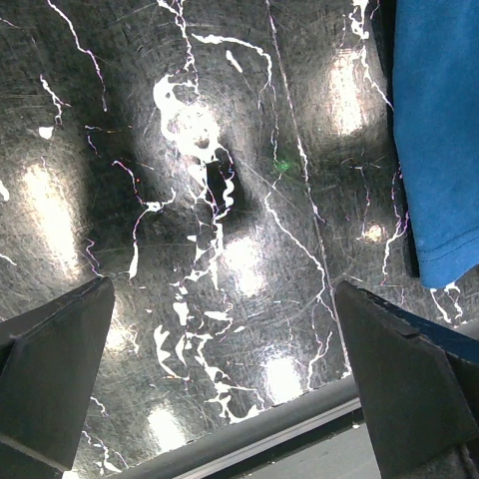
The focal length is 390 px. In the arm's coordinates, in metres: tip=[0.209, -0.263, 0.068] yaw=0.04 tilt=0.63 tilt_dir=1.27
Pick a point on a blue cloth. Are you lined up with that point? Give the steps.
Blue cloth: pixel (471, 70)
Where the gripper would land, going straight down: (199, 249)
Gap right in the image ≈ 0.140 m
Gap up in the image ≈ 0.092 m
Image right, in the arm's axes = (cos(yaw), sin(yaw)) = (cos(0.04), sin(0.04)) = (0.999, 0.040)
Image up, in the arm's axes = (-sin(yaw), cos(yaw)) = (-0.040, 0.999)
Move = gap right × image right + gap up × image up = 0.140 × (0.999, 0.040) + 0.092 × (-0.040, 0.999) = (0.136, 0.098) m
Target = tip + move = (0.209, -0.263) + (0.136, 0.098) = (0.345, -0.165) m
Length of the move = √(0.136² + 0.098²) = 0.168 m
Lined up (within 0.02 m)? 0.168 ≥ 0.02, so no
